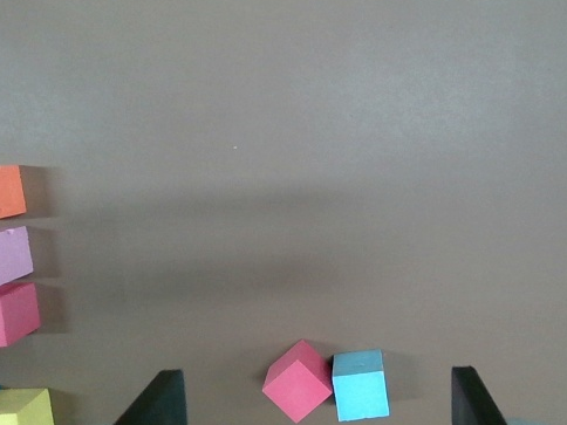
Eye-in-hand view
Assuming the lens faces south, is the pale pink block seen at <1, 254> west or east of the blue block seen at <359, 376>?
east
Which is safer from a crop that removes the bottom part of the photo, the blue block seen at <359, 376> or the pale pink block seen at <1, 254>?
the pale pink block
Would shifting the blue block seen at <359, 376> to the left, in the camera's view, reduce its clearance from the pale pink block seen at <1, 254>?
yes
